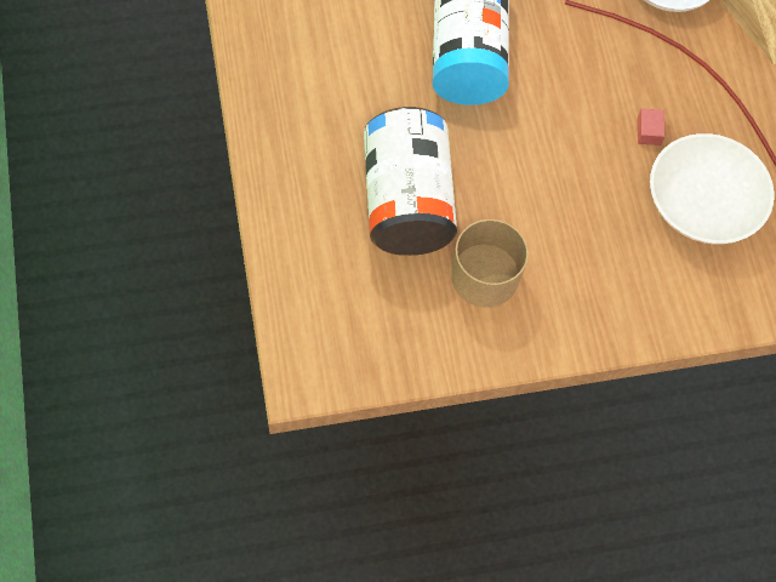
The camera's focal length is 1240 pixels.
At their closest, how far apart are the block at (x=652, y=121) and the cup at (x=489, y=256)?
approximately 6.7 inches
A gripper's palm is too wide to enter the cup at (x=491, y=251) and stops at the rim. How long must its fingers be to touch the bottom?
approximately 1.7 inches
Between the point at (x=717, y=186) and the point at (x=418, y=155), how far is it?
approximately 11.2 inches
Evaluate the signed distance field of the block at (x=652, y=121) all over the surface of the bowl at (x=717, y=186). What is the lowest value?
approximately 0.6 inches
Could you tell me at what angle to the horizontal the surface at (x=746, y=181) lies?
approximately 44°
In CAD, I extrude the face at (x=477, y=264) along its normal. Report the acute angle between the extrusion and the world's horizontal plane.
approximately 90°
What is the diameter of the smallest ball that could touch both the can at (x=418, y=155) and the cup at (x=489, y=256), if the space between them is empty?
approximately 0.2 inches
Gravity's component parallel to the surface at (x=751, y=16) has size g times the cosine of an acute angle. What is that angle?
approximately 2°
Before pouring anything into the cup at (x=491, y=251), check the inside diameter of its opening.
approximately 2.3 inches
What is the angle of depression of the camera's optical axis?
approximately 66°
